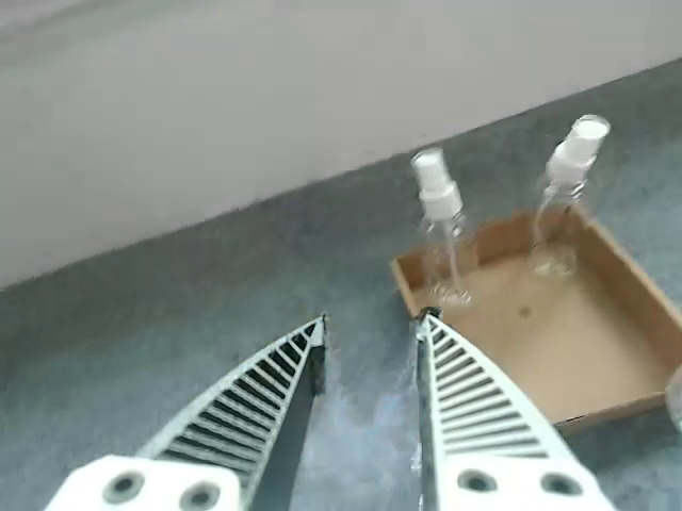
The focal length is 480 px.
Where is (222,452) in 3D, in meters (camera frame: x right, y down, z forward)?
(-0.021, 0.035, 0.086)

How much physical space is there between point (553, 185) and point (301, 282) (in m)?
0.22

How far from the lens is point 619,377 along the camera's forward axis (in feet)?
1.04

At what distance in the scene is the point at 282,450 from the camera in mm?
96

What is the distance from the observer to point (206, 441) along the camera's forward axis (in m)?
0.09

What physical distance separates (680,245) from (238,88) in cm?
37.8

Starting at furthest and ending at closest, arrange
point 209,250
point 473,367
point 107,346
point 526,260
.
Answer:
point 209,250 > point 107,346 > point 526,260 > point 473,367

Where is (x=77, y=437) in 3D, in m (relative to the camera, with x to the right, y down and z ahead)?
(-0.213, 0.147, 0.389)

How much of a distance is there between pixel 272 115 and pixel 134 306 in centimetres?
22.3

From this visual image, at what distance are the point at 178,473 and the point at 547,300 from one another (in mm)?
341

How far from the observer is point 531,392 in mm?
326

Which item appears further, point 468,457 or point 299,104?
point 299,104

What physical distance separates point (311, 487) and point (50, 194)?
0.35 metres

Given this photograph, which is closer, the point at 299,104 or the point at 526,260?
the point at 526,260

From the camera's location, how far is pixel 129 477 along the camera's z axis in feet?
0.25

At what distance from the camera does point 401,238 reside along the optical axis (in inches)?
17.12

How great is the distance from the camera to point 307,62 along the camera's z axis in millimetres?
416

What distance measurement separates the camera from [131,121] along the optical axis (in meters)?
0.42

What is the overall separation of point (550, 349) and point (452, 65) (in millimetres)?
274

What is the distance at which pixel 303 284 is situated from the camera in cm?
42.9

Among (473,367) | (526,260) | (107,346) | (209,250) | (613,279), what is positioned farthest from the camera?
(209,250)

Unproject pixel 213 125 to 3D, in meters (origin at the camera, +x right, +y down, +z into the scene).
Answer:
(-0.115, -0.119, 0.438)

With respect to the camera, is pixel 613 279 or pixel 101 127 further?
pixel 101 127
